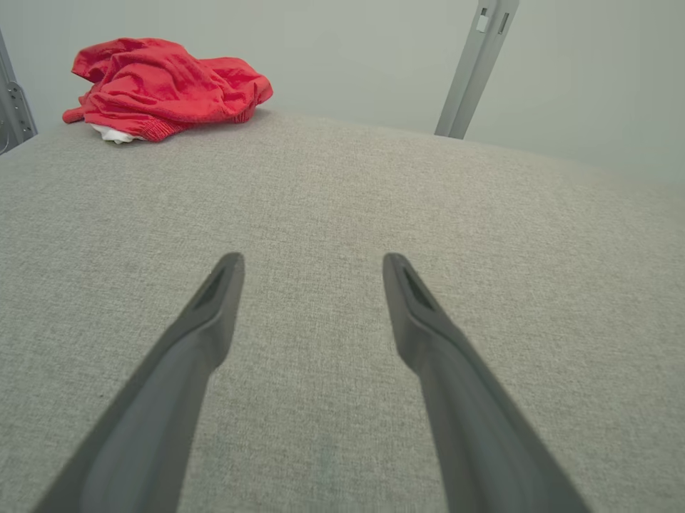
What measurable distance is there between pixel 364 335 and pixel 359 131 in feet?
0.98

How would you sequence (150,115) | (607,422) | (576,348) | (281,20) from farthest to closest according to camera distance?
1. (281,20)
2. (150,115)
3. (576,348)
4. (607,422)

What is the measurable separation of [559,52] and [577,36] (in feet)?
0.12

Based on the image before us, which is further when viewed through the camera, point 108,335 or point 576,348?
point 576,348

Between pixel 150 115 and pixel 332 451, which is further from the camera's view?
pixel 150 115

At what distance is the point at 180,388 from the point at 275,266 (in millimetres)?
160

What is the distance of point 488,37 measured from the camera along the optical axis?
0.67 meters

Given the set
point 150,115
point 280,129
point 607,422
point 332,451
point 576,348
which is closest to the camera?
point 332,451

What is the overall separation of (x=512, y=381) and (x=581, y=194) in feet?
0.88

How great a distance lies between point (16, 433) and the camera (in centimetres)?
13.5

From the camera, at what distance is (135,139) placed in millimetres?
319

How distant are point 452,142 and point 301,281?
1.074 ft

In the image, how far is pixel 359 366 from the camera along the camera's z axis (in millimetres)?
189

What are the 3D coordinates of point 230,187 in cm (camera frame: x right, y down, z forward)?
(-9.1, -5.7, 27.7)

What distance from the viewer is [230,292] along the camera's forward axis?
89mm

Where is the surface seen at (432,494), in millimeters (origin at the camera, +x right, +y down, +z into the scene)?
(40, 106, 159)

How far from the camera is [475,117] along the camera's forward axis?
30.18 inches

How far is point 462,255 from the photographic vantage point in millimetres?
262

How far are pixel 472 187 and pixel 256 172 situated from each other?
204mm

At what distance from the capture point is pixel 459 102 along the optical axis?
2.430 ft

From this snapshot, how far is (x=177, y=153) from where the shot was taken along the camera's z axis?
30.7cm

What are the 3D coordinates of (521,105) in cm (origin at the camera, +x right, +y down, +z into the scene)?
(37.1, -31.4, 74.7)

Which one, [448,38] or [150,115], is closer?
[150,115]
